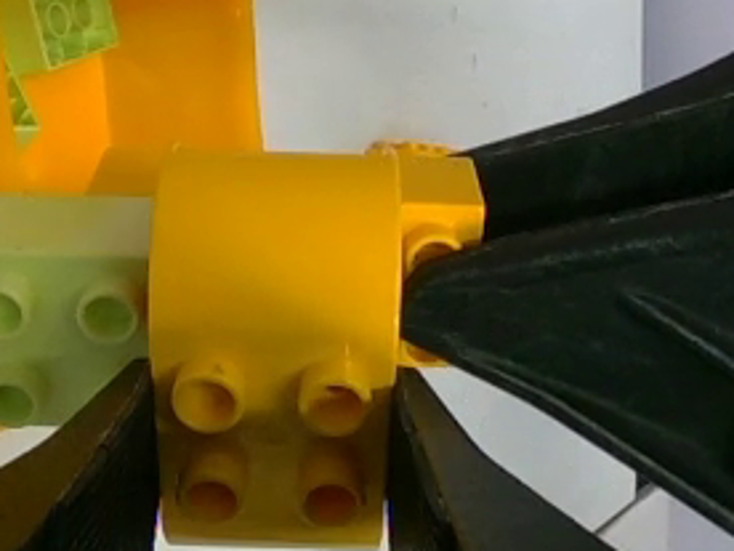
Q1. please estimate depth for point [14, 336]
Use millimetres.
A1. Maybe 140 mm.

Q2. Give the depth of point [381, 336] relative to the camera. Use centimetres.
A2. Around 13.3 cm.

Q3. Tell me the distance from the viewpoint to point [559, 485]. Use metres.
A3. That's 0.797 m.

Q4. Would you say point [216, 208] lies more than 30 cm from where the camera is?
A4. nope

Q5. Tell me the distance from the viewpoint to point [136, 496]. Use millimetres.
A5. The camera is 122 mm from point [136, 496].

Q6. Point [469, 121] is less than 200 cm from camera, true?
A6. yep

